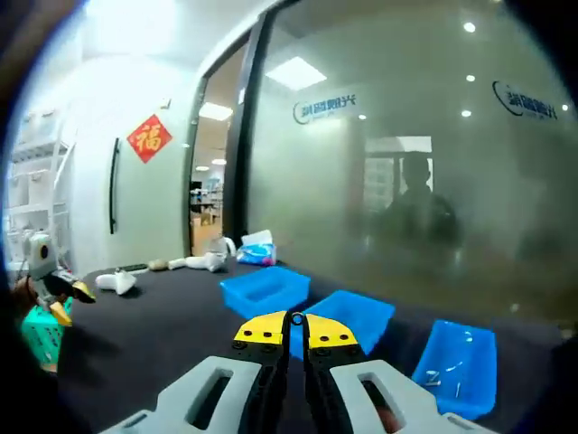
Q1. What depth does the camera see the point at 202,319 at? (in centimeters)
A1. 29.6 centimeters

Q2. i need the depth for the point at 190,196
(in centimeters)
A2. 148.7 centimeters

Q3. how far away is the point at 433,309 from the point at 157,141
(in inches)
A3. 77.0 inches

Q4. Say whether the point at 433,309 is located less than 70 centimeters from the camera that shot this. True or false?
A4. True

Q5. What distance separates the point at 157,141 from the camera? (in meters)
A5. 1.191 meters

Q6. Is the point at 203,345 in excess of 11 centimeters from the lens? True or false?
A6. True

